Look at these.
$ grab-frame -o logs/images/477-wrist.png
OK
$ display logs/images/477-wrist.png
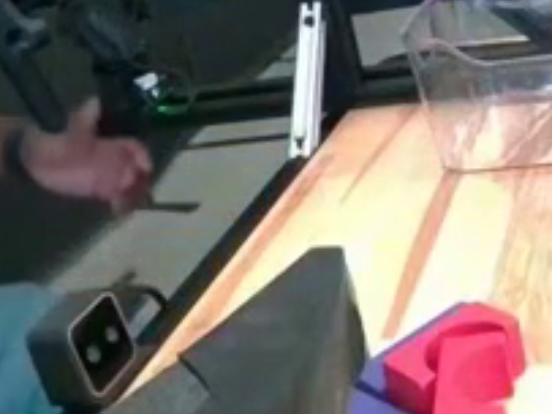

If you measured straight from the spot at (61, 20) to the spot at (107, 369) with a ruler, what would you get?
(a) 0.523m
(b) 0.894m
(a)

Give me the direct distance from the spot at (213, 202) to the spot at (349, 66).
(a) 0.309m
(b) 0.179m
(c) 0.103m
(b)

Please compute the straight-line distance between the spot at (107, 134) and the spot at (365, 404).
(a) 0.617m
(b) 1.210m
(a)

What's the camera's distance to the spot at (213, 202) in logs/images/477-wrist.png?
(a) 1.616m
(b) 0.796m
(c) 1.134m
(b)

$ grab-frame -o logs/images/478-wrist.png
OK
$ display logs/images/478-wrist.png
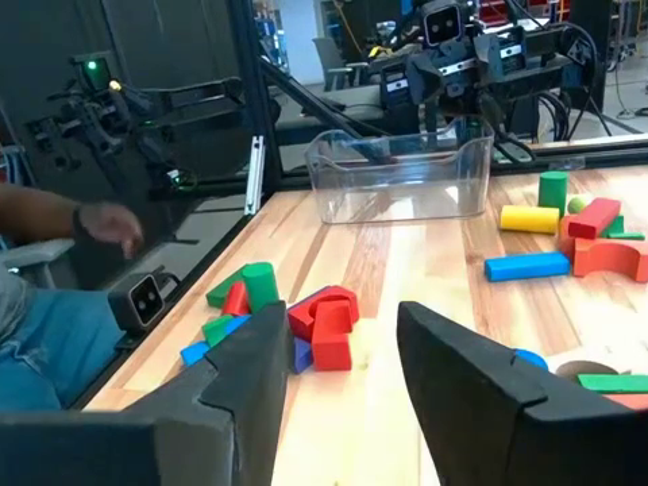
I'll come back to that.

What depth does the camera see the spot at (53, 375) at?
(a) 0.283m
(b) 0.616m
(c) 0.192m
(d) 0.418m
(b)

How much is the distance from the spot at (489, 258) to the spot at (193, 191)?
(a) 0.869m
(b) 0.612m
(b)

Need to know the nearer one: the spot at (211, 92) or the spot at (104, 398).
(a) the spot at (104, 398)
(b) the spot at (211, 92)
(a)

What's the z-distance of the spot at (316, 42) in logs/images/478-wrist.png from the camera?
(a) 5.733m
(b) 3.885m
(b)

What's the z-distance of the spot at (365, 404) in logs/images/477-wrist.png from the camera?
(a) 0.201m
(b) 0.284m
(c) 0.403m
(c)

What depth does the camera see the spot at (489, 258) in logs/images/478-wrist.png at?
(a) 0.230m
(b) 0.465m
(b)

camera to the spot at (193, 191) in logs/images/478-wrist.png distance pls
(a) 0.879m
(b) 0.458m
(a)

